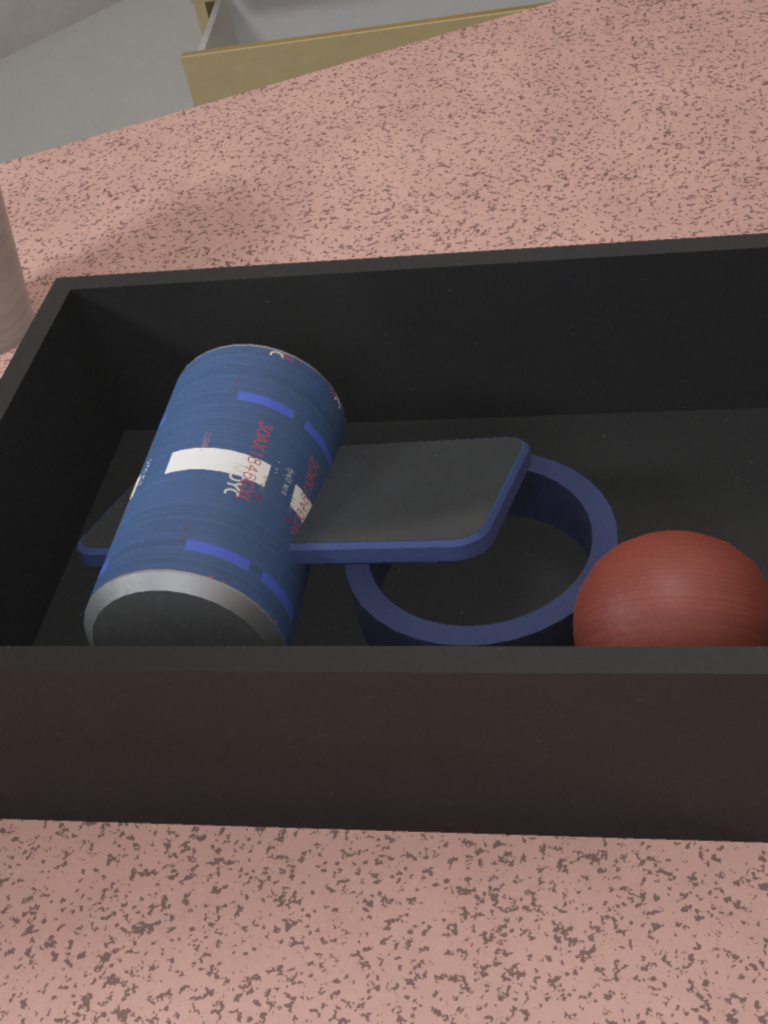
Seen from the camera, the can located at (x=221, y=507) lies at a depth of 17 inches.
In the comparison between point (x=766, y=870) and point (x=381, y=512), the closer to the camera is point (x=766, y=870).
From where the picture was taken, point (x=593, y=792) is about 15 inches away.
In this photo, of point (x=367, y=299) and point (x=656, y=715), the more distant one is point (x=367, y=299).
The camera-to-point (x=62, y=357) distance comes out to 21 inches.
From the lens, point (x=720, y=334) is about 20 inches away.
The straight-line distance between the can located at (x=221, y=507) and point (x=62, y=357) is 5 inches.
